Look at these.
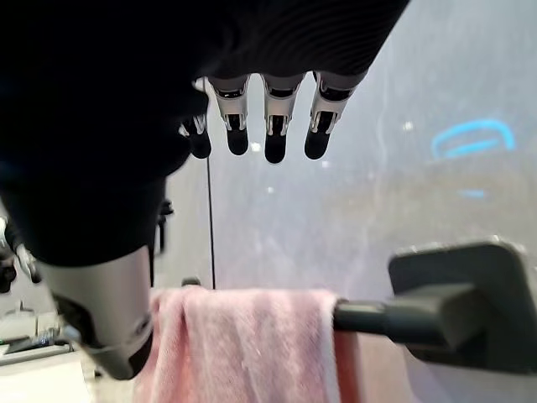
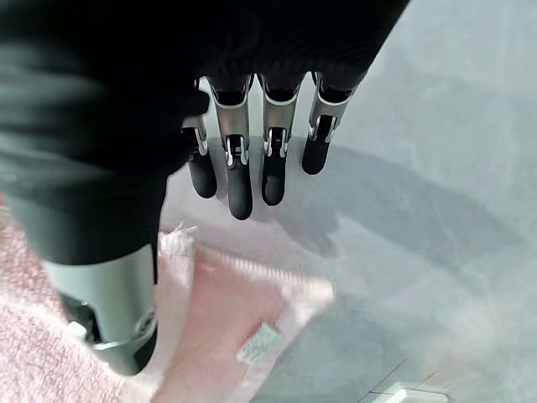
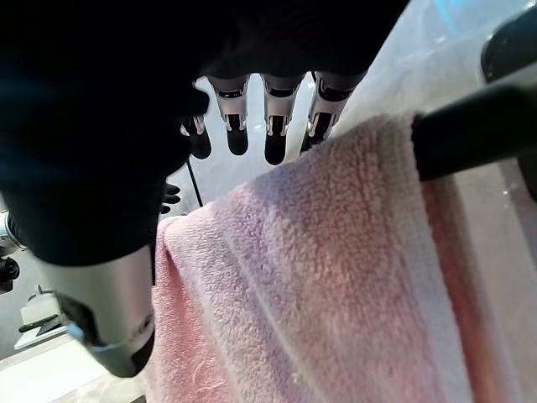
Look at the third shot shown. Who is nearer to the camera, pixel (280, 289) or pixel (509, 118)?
Pixel (509, 118), it seems.

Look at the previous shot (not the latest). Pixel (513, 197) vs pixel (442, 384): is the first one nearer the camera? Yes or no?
yes

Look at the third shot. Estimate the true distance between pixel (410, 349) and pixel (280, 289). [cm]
I'd say 4.4 centimetres.

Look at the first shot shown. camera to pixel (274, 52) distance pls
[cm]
Depth: 7.5 centimetres.

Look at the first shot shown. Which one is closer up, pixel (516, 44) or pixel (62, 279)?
Pixel (62, 279), by the look of it.

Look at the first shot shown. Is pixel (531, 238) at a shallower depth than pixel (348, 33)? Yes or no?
no

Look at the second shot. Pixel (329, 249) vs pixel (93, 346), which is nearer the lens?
Should be pixel (93, 346).

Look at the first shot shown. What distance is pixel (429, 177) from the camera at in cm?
It's roughly 23.0 centimetres from the lens.

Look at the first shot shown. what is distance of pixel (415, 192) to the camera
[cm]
I'd say 23.9 centimetres.

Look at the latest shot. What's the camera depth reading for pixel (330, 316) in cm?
It's 9.2 centimetres away.

